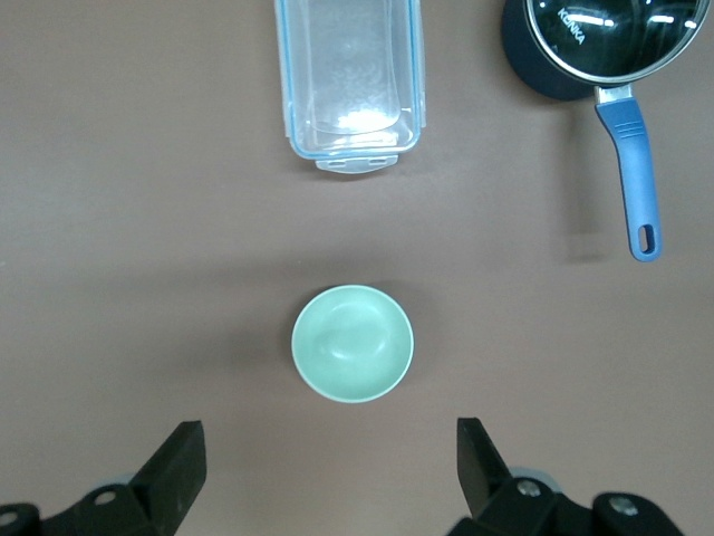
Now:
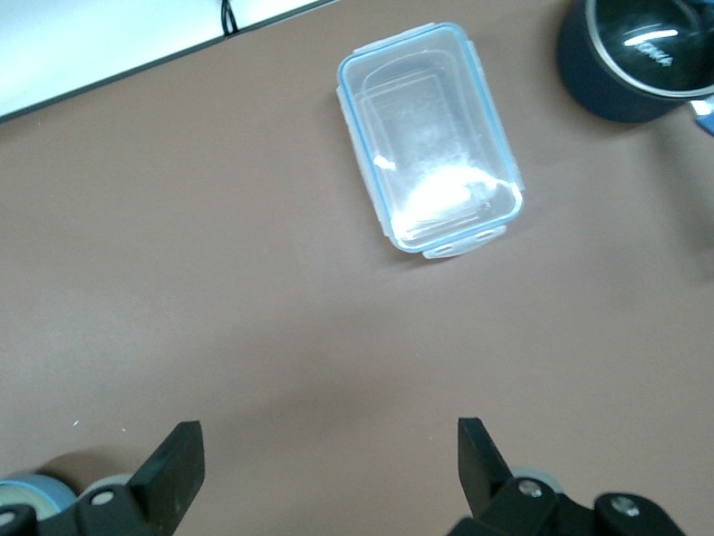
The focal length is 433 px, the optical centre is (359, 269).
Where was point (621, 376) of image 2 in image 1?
[473, 327]
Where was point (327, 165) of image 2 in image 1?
[256, 56]
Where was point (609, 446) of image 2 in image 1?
[445, 383]
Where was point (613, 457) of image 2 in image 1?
[445, 393]
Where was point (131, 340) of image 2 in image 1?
[23, 177]
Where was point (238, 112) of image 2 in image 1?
out of view
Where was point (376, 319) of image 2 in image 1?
[267, 219]
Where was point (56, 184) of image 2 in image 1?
out of view
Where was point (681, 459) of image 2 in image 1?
[500, 407]
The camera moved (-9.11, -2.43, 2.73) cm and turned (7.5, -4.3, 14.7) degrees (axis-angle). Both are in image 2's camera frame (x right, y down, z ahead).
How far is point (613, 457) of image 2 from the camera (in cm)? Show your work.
Match in image 1: (445, 393)
Lens distortion: small
With the camera's turn undone = (445, 393) rotated by (-7.5, 4.3, -14.7) degrees = (522, 427)
Disparity in x = 522 - 613 = -91 px
Pixels from centre = 522 - 359 = 163 px
Depth = (focal length * move right - pixels from centre * move ahead) / disparity = (433 * (-9.11) - 163 * 2.73) / (-91) = (-3944.63 - 444.99) / (-91) = -4389.62 / (-91) = 48.2 cm
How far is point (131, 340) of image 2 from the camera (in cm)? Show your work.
Match in image 1: (23, 177)
Lens distortion: small
With the camera's turn undone = (23, 177) rotated by (-7.5, 4.3, -14.7) degrees = (69, 316)
Disparity in x = 69 - 131 = -62 px
Pixels from centre = 69 - 359 = -290 px
Depth = (focal length * move right - pixels from centre * move ahead) / disparity = (433 * (-9.11) - (-290) * 2.73) / (-62) = (-3944.63 - (-791.7)) / (-62) = -3152.93 / (-62) = 50.9 cm
